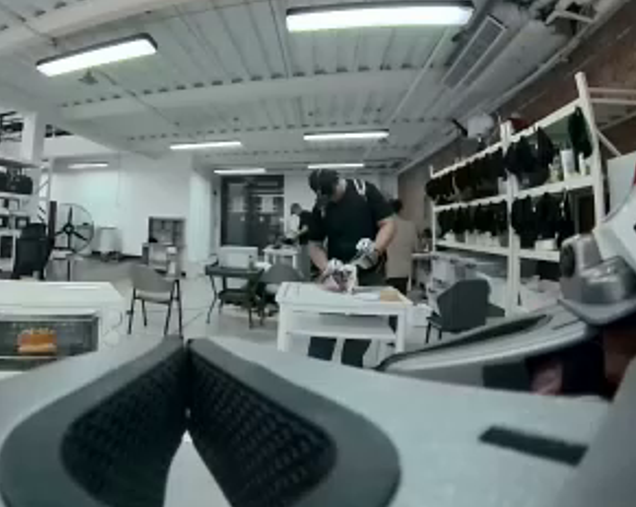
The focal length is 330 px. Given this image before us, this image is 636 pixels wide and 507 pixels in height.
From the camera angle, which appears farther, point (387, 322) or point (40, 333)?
point (387, 322)

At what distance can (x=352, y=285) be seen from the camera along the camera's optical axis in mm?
2218

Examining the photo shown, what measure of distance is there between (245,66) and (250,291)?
2560 mm

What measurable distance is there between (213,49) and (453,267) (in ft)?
10.970

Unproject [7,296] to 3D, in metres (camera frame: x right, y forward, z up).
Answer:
(-0.769, 0.610, -0.160)

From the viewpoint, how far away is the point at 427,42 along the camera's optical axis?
290.2cm

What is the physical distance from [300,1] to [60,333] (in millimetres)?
2574

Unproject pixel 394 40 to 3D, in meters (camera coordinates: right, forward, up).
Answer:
(0.848, 2.838, 1.902)

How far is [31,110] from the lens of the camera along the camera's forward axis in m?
2.739

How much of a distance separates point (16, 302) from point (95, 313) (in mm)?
222

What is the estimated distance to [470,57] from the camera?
2.829 meters

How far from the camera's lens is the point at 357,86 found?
11.492 ft

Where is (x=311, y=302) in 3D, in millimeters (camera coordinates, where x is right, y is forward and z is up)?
(-33, 2032, -288)

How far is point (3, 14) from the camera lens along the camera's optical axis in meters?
1.267

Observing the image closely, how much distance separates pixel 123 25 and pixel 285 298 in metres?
2.457

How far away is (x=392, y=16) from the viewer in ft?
5.909

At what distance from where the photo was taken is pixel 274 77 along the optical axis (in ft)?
11.137

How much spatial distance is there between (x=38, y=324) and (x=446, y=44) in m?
3.617

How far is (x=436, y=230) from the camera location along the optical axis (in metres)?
4.575
